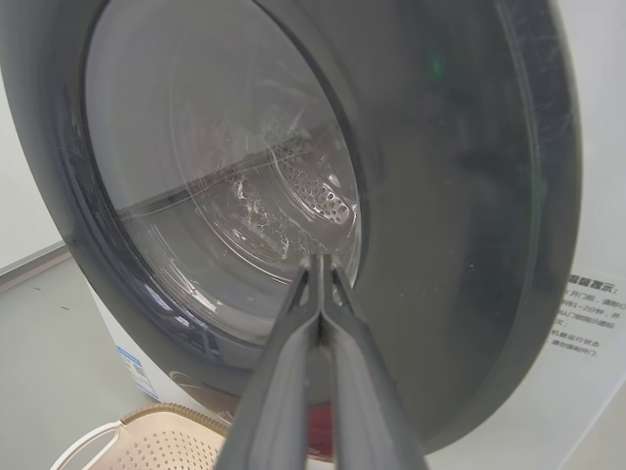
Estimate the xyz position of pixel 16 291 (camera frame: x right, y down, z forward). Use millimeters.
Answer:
(-766, 146, 792)

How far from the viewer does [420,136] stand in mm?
116

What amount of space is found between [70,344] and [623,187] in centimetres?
87.1

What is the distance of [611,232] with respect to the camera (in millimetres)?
124

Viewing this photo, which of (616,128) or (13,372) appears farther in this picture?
(13,372)

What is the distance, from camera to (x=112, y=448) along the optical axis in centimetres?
40.0

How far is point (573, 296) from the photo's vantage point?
0.460 ft

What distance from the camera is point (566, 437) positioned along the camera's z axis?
169mm

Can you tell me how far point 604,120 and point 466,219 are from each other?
5.9 centimetres

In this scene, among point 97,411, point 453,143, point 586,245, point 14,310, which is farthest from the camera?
point 14,310

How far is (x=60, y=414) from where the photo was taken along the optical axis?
0.528 metres

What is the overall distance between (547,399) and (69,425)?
67.4 cm

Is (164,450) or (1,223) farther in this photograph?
(1,223)

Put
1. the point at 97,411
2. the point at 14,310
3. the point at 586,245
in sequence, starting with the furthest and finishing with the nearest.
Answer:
the point at 14,310, the point at 97,411, the point at 586,245

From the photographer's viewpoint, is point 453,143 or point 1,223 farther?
point 1,223

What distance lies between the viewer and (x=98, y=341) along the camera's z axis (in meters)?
0.674

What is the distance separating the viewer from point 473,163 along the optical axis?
0.108 meters

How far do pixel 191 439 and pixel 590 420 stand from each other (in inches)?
16.51

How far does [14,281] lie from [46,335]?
295 mm

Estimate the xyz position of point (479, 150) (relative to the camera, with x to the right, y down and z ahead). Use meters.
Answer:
(0.055, -0.028, 0.107)

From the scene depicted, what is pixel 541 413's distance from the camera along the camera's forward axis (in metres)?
0.171

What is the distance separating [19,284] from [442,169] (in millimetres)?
1099

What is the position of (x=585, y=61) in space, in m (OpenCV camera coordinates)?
(0.094, -0.059, 0.108)
